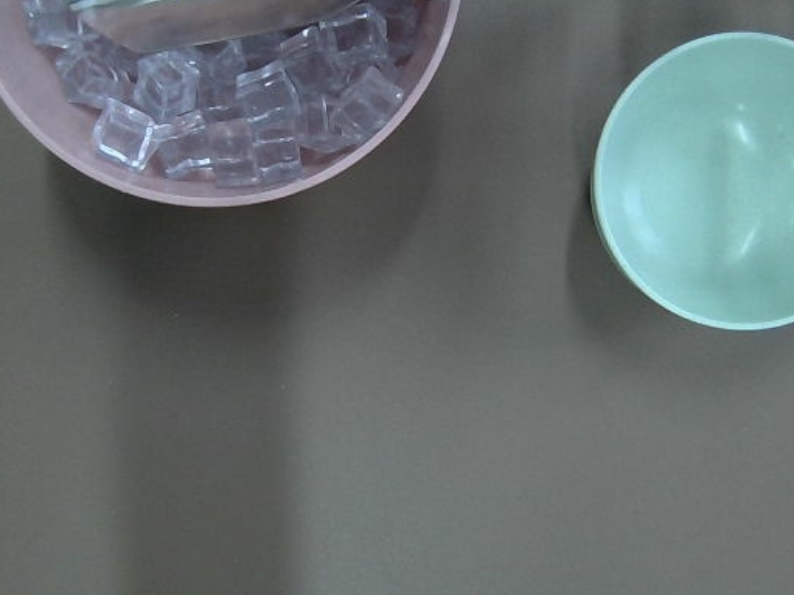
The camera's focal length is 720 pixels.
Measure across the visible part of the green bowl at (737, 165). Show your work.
Physical size ≈ 13.6 cm
Opposite edges: (734, 33), (734, 328)
Size in the image = 328 - 33 = 295 px
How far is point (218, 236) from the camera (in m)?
0.383
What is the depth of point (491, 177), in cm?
38.5
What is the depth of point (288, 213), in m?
0.383
